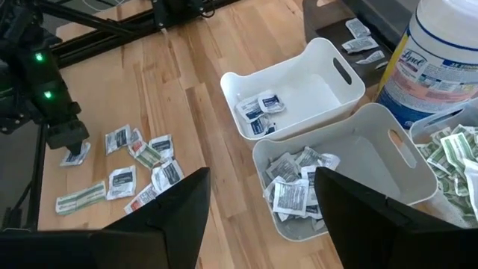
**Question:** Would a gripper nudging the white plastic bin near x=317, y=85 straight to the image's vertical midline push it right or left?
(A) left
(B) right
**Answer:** A

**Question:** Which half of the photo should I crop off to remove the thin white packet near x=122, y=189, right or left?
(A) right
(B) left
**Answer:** B

